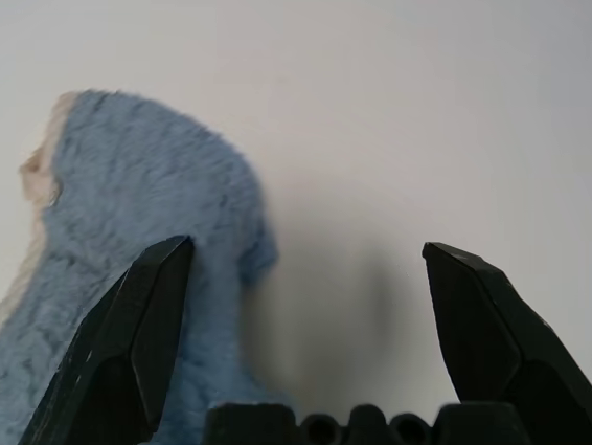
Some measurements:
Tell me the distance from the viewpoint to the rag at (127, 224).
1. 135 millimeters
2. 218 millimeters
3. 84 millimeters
1.
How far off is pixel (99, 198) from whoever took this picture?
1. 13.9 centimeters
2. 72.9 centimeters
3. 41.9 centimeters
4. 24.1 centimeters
1.
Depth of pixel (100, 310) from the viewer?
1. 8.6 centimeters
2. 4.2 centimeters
1.
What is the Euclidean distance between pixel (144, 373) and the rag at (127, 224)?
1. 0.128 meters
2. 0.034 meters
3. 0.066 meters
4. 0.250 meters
3.
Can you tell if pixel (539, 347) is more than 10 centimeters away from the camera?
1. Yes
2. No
2.
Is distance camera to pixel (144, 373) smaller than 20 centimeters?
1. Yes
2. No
1.
